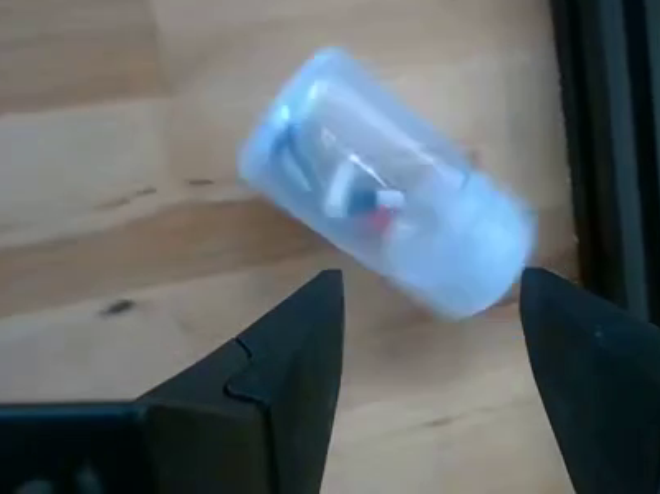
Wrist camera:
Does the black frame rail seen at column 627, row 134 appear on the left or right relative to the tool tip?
Right, as far as I can tell.
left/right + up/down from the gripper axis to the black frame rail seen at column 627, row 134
It's 4.9 cm right and 2.4 cm up in the gripper's frame.
